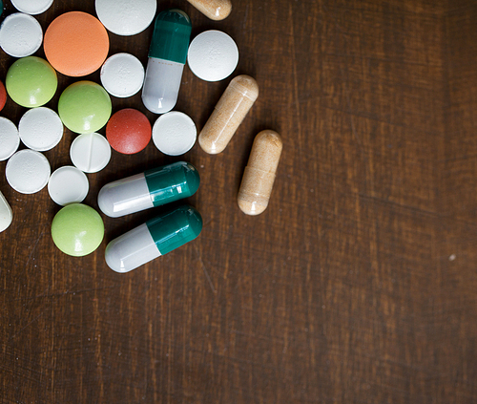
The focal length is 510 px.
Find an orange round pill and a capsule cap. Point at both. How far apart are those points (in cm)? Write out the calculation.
Orange round pill: at (76, 44), depth ≈ 9.6 cm
Capsule cap: at (175, 228), depth ≈ 9.7 cm
Difference across the image ≈ 3.9 cm
Depth difference = 9.7 − 9.6 = 0.1 cm
Distance = √(difference across the image² + depth difference²) = √(3.9² + 0.1²) = 3.9 cm
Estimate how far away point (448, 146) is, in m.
0.105
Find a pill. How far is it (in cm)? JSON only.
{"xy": [166, 60], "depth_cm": 9.6}
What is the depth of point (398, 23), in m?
0.104
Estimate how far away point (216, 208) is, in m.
0.102
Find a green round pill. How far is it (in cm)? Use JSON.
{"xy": [84, 107], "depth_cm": 9.6}
